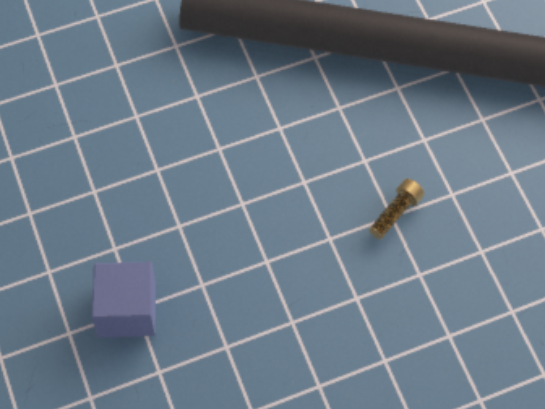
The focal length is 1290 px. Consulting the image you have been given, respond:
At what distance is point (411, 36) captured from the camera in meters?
0.64

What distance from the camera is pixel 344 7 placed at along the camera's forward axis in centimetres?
64.9

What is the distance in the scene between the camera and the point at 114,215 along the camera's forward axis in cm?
62.3

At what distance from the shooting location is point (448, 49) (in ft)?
2.10

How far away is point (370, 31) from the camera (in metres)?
0.64

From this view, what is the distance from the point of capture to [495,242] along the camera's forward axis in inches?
24.37
